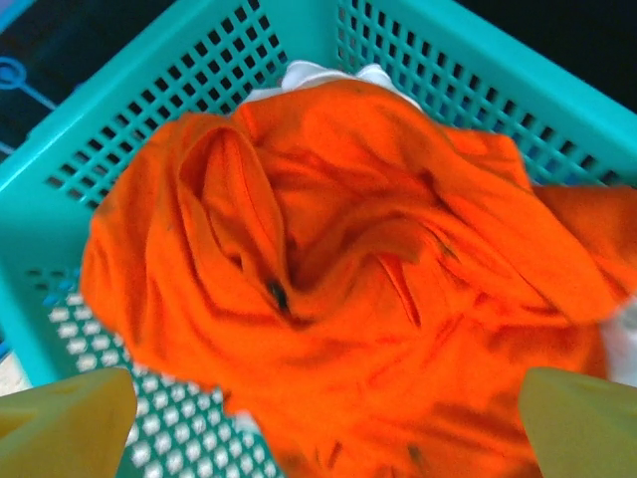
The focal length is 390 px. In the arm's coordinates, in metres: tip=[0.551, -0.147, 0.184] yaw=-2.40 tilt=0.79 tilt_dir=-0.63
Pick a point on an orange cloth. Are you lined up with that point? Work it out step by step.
Orange cloth: pixel (432, 279)
Where the gripper would land if it went straight down: (366, 378)
Error right in the image ≈ 0.034 m
Error up in the image ≈ 0.043 m
Image right, in the arm's axes = (cos(yaw), sin(yaw)) = (cos(-2.40), sin(-2.40)) = (-0.737, -0.675)
Image up, in the arm's axes = (-sin(yaw), cos(yaw)) = (0.675, -0.737)
Move = error right × image right + error up × image up = 0.034 × (-0.737, -0.675) + 0.043 × (0.675, -0.737) = (0.004, -0.055) m
New position = tip + move = (0.551, -0.147) + (0.004, -0.055) = (0.555, -0.202) m
Distance to move = √(0.004² + (-0.055)²) = 0.055 m
Lined up (within 0.02 m)? 0.055 ≥ 0.02, so no
